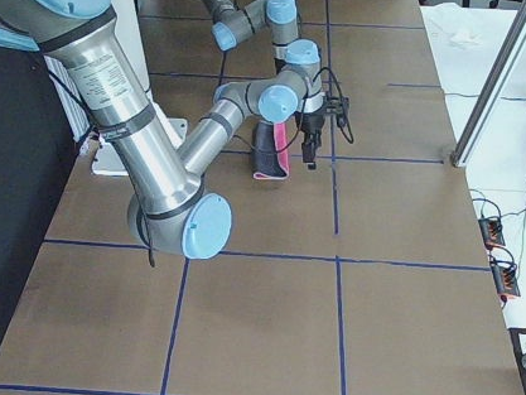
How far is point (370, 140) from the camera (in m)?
1.516
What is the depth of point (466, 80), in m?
1.882
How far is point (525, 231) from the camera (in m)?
1.420
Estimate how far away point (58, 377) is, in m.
1.051
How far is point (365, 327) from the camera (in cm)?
112.2
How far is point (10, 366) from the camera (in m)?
1.063
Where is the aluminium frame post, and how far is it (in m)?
(495, 99), 1.223 m
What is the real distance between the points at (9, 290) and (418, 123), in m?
1.379
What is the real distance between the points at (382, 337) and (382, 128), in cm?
79.1
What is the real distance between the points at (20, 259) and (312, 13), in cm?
154.9
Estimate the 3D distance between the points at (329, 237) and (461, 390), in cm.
50.1
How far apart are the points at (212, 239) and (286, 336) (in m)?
0.396
